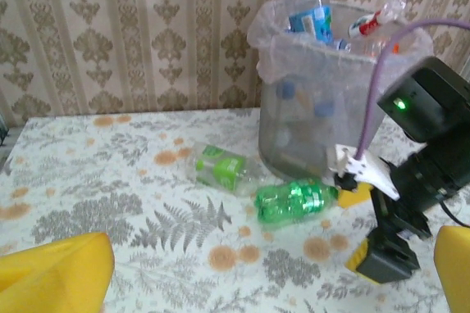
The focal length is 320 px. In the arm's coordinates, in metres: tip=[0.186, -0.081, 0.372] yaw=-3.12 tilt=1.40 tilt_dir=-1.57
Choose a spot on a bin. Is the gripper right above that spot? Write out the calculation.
Bin: pixel (314, 94)
Where the gripper would land: below the picture
Error right in the picture ≈ 0.087 m
Error up in the picture ≈ 0.351 m
Picture right, in the arm's axes = (cos(yaw), sin(yaw)) = (cos(-3.12), sin(-3.12)) = (-1.000, -0.022)
Picture up, in the arm's axes = (-sin(yaw), cos(yaw)) = (0.022, -1.000)
Move = error right × picture right + error up × picture up = 0.087 × (-1.000, -0.022) + 0.351 × (0.022, -1.000) = (-0.079, -0.353) m
Target = tip + move = (0.186, -0.081) + (-0.079, -0.353) = (0.107, -0.434) m
Length of the move = √((-0.079)² + (-0.353)²) = 0.362 m
Lined up (within 0.02 m)? 0.362 ≥ 0.02, so no
